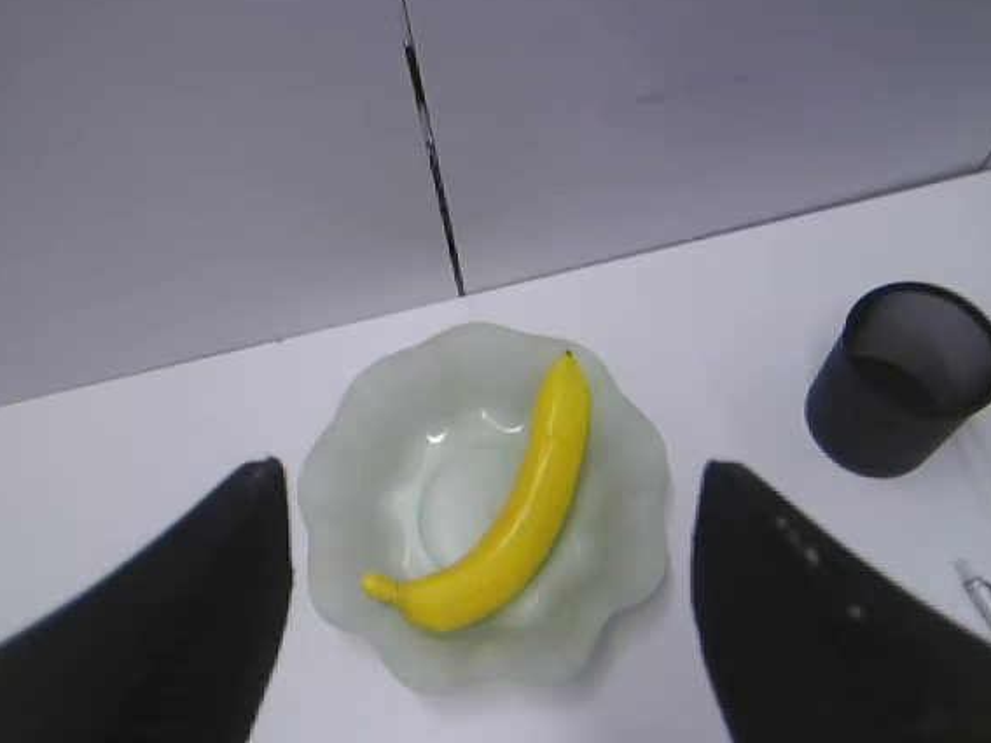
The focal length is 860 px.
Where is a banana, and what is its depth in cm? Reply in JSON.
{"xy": [512, 516], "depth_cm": 51.4}
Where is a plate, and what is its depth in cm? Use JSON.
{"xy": [617, 560], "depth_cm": 49.8}
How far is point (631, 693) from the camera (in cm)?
49.3
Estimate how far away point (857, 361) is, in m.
0.567
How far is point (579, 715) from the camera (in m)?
0.490
